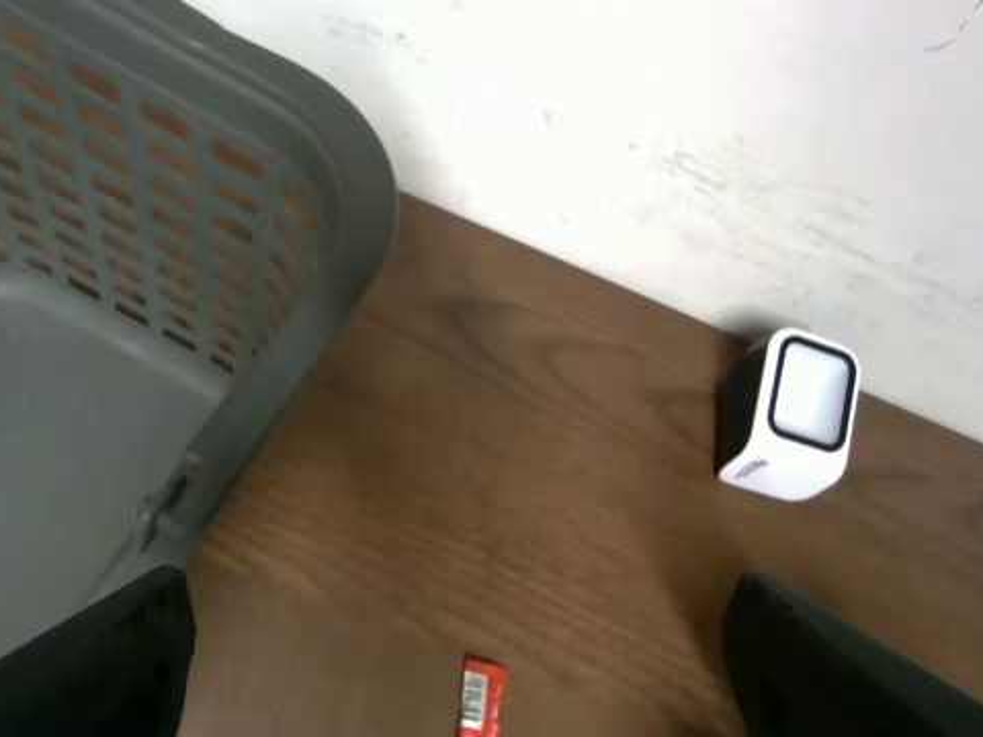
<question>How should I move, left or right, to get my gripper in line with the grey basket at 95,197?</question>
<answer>left</answer>
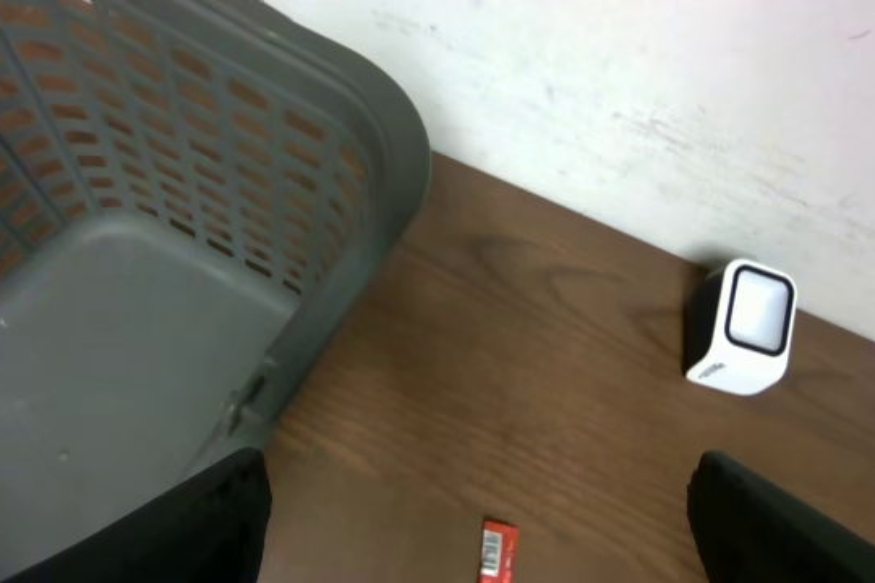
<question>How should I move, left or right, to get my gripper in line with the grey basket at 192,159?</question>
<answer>left</answer>
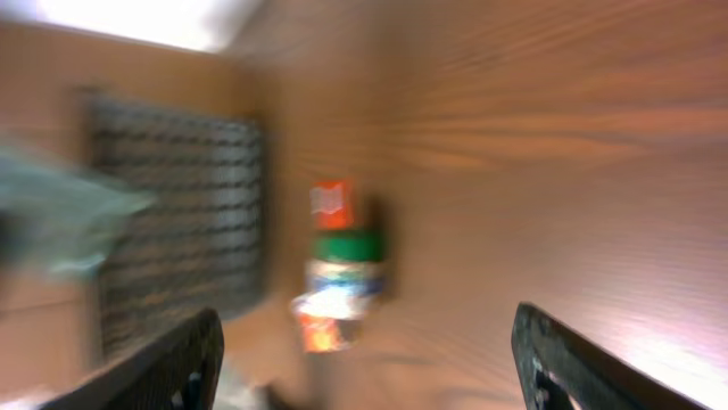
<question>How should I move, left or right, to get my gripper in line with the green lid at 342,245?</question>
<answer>left</answer>
